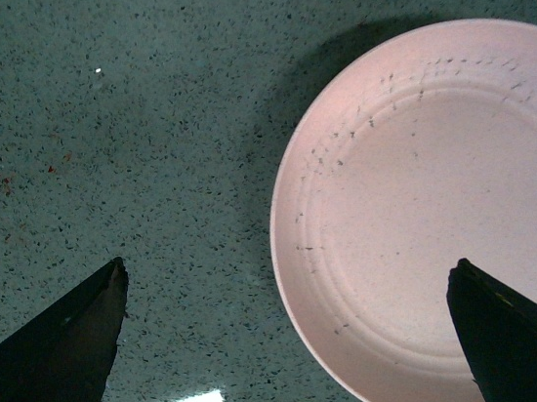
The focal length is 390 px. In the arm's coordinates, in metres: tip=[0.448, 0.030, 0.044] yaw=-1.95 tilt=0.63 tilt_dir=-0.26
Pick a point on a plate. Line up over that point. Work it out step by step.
Plate: pixel (422, 163)
Where the gripper would land: (282, 252)
Offset right in the image ≈ 0.083 m
Offset up in the image ≈ 0.053 m
Image right, in the arm's axes = (cos(yaw), sin(yaw)) = (cos(-1.95), sin(-1.95)) = (-0.370, -0.929)
Image up, in the arm's axes = (-sin(yaw), cos(yaw)) = (0.929, -0.370)
Move = offset right × image right + offset up × image up = 0.083 × (-0.370, -0.929) + 0.053 × (0.929, -0.370) = (0.019, -0.097) m
Target = tip + move = (0.448, 0.030) + (0.019, -0.097) = (0.467, -0.067) m
Length of the move = √(0.019² + (-0.097)²) = 0.099 m
Already lined up (within 0.02 m)? 0.099 ≥ 0.02, so no
